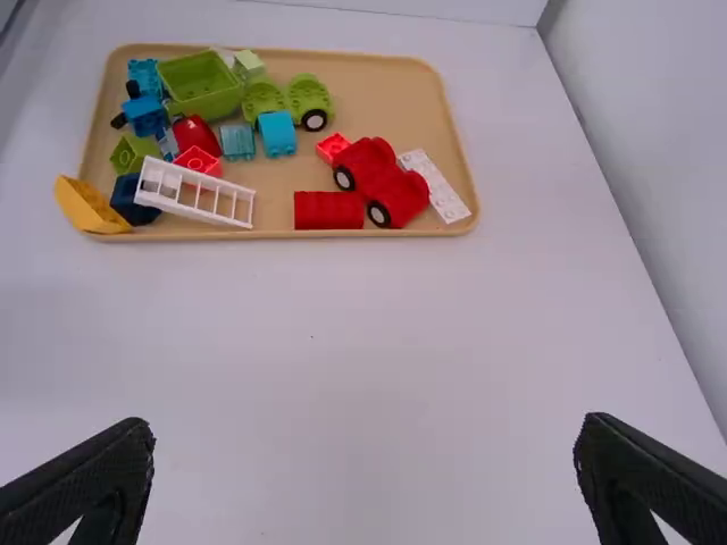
From the image, the width of the yellow block is estimated at 0.03 meters.
Along its longest axis, the yellow block measures 0.06 meters.
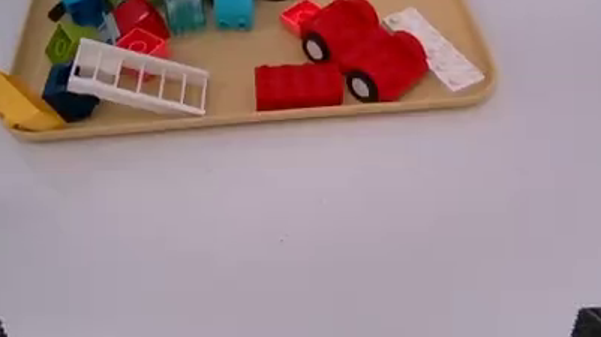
Along its longest axis, the white ladder measures 0.10 meters.
